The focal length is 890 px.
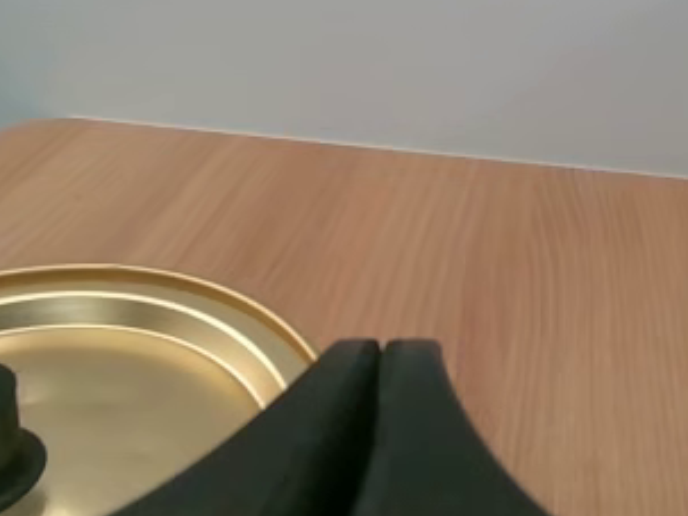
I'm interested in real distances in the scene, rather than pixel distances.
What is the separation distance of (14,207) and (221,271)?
12.7cm

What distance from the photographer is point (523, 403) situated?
33.3 cm

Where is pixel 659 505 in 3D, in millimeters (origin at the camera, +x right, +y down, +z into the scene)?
(104, 82, 289)

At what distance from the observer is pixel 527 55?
45.4 cm

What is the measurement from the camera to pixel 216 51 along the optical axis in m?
0.505

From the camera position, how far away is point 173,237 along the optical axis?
441mm

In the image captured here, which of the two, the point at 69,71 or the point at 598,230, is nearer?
the point at 598,230

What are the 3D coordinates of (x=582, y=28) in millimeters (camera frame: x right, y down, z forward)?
(123, -118, 437)

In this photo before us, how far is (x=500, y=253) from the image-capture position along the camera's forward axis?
0.416 meters

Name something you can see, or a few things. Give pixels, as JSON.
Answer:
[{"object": "lid", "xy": [114, 383]}, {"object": "pot", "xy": [228, 310]}]

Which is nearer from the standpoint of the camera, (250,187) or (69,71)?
(250,187)

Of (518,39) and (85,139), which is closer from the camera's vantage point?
(518,39)

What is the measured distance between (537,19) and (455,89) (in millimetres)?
61

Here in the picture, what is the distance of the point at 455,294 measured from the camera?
1.286ft

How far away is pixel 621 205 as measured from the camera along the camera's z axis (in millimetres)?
448

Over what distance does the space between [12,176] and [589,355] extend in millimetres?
322

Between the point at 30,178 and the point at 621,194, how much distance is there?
12.39 inches

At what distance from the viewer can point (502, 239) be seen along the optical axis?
1.396ft
